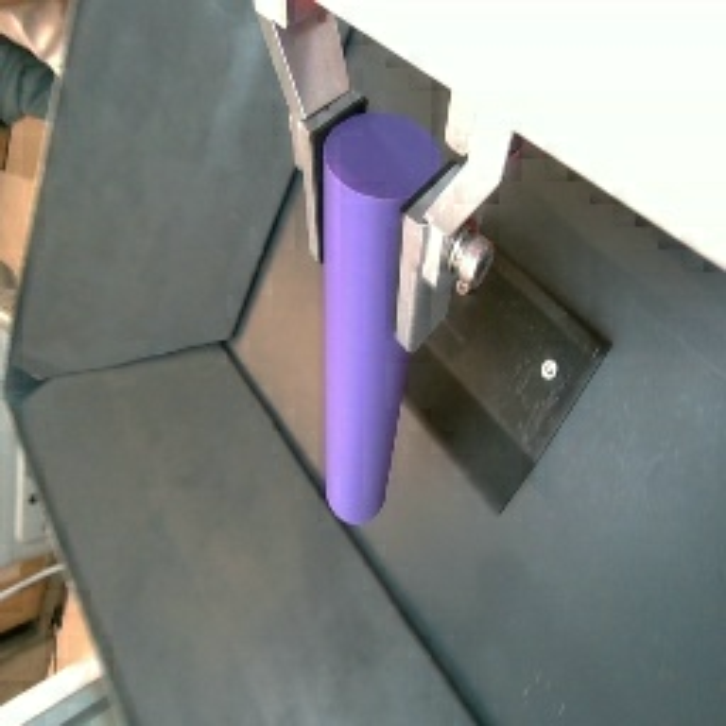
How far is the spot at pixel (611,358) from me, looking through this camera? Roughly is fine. around 29 cm
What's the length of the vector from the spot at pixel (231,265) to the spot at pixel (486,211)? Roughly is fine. around 25 cm
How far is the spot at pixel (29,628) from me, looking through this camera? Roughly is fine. around 233 cm
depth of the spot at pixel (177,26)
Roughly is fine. around 38 cm
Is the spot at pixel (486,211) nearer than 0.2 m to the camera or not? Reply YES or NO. NO
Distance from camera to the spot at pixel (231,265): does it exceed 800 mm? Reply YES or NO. NO
